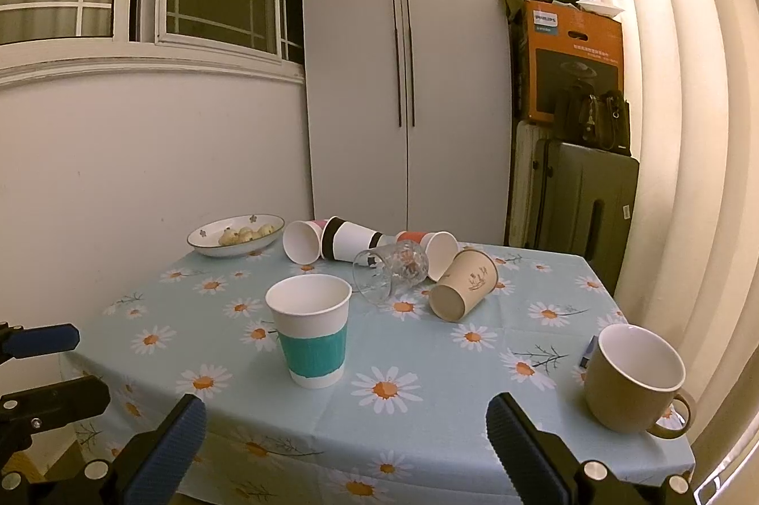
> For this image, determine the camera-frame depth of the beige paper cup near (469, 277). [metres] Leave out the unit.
0.403
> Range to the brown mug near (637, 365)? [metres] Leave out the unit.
0.251
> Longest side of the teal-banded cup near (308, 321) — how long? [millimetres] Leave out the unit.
107
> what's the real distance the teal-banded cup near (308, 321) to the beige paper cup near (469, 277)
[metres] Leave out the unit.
0.222
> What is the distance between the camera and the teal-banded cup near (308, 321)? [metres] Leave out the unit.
0.280
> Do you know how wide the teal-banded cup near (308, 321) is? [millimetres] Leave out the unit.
62
